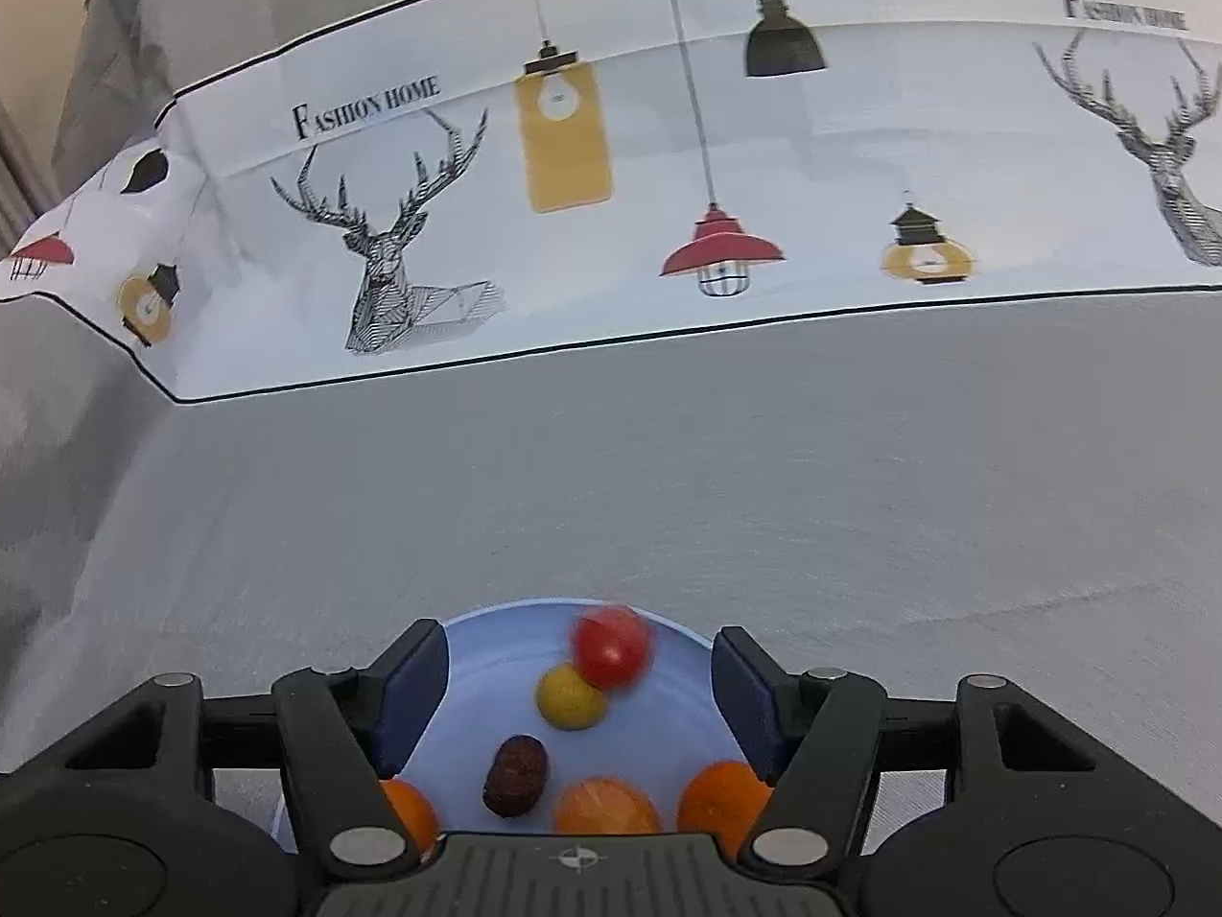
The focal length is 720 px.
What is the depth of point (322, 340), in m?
0.52
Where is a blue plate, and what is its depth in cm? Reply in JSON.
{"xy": [664, 730], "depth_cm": 25.8}
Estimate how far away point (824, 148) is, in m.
0.44
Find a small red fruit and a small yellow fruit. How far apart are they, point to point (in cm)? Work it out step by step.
Small red fruit: pixel (611, 639), depth ≈ 26.1 cm
Small yellow fruit: pixel (568, 704), depth ≈ 26.1 cm
Gap in the image plane ≈ 3.0 cm
Depth gap = 26.1 - 26.1 = 0.0 cm
Straight-line distance = sqrt(gap in the image plane^2 + depth gap^2) = sqrt(3.0^2 + 0.0^2) = 3.0 cm
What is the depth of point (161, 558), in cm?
40.8
